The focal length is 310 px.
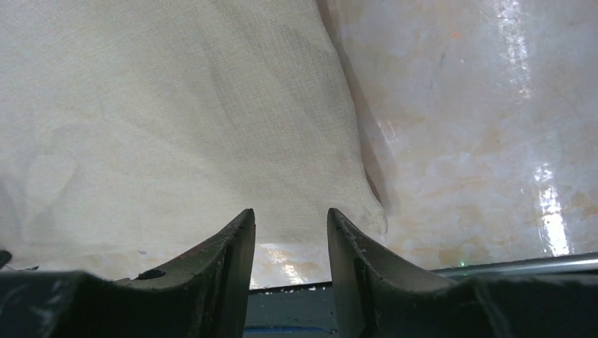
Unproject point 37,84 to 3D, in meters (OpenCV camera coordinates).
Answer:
(-0.197, -0.065, 0.226)

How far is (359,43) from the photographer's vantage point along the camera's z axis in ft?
0.494

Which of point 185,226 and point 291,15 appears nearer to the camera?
point 291,15

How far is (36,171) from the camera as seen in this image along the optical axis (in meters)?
0.295

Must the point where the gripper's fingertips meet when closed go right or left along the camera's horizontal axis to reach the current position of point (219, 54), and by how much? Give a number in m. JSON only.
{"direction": "left", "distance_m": 0.041}

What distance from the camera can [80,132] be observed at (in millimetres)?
245

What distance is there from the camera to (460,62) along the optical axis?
0.143 metres

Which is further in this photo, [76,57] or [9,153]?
[9,153]

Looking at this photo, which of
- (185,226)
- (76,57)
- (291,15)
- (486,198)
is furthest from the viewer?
(185,226)

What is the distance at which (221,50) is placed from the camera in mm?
172

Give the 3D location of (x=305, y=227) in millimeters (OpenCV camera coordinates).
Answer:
(5, 44, 238)

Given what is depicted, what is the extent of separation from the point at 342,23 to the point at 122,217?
0.276 meters

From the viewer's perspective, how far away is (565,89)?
138 mm

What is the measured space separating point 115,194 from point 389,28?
270mm

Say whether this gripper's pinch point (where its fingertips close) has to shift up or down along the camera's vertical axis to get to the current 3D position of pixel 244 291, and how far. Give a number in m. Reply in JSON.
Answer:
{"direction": "down", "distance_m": 0.024}

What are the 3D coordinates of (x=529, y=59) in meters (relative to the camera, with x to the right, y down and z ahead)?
(0.103, -0.050, 0.135)

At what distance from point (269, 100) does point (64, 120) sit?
0.180 m

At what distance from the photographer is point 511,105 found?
0.486 feet

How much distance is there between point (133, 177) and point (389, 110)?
0.215m

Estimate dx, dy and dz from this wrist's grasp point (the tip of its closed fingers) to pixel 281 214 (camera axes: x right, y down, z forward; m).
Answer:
(-0.010, 0.013, 0.087)

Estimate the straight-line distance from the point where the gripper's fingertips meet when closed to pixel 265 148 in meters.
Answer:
0.068

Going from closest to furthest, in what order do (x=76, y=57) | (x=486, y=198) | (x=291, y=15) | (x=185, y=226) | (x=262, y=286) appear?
(x=291, y=15)
(x=486, y=198)
(x=76, y=57)
(x=185, y=226)
(x=262, y=286)

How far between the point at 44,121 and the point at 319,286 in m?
0.274

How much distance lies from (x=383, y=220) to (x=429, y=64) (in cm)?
10.8

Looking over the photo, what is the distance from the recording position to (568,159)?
6.13 inches

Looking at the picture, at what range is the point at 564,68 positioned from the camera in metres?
0.134

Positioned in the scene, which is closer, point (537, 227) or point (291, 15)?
point (291, 15)
